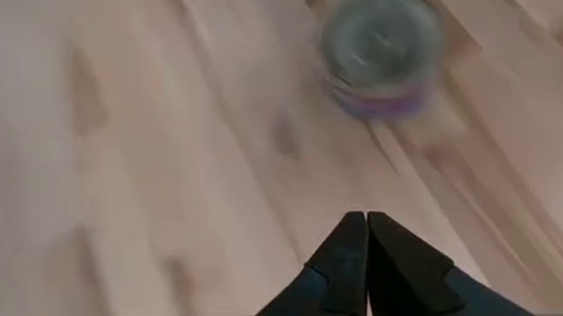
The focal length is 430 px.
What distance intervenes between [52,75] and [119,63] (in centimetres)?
6.4

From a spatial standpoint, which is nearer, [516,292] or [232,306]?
[516,292]

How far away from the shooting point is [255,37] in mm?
345

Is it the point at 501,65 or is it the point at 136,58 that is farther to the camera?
the point at 136,58

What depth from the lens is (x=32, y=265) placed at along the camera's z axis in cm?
32.4

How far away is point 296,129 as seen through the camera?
305mm

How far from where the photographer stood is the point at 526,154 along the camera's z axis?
9.93 inches

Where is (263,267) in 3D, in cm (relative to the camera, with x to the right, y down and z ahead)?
(-1.1, 7.0, 27.5)

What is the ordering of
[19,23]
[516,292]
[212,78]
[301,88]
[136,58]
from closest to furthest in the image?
[516,292] < [301,88] < [212,78] < [136,58] < [19,23]

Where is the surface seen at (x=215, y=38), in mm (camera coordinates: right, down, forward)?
(-53, -97, 356)

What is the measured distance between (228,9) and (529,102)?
24.5 cm

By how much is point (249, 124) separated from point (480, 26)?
0.595ft

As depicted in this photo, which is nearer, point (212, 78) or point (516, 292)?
point (516, 292)

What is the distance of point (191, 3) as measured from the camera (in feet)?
1.241

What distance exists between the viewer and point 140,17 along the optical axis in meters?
0.389

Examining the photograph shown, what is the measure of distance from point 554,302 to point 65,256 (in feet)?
1.043

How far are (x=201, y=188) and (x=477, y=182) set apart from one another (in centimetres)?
18.6

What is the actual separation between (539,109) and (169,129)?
262 millimetres

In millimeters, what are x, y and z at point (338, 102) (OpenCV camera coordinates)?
(41, -40, 303)

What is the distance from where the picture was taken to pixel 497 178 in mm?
252

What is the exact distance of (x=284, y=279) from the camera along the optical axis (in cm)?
26.8

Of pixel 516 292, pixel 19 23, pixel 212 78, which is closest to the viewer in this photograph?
pixel 516 292

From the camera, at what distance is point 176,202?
31.0 centimetres
